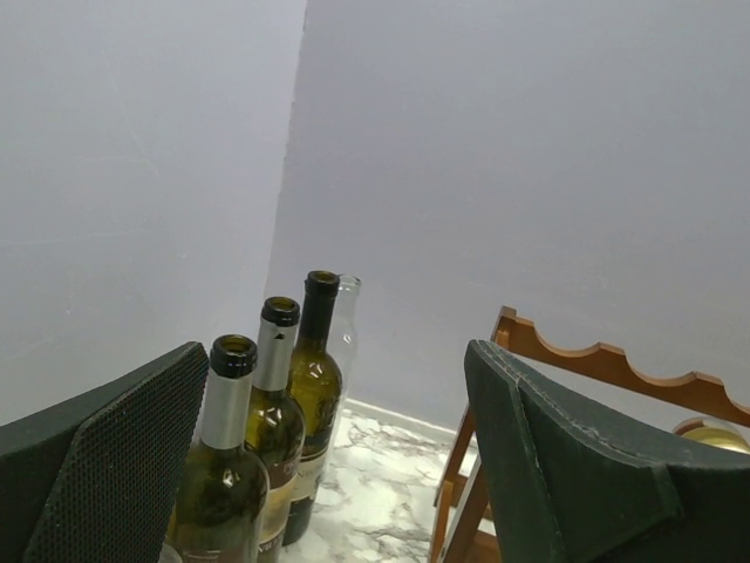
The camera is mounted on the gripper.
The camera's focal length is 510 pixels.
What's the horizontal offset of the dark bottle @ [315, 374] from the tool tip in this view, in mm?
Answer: 31 mm left.
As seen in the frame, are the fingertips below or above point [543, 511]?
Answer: Above.
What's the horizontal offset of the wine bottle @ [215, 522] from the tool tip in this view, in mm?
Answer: 84 mm left.
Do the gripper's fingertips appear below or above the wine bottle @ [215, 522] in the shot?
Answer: Above.
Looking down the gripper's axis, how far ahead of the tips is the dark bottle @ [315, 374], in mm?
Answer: Roughly 154 mm.
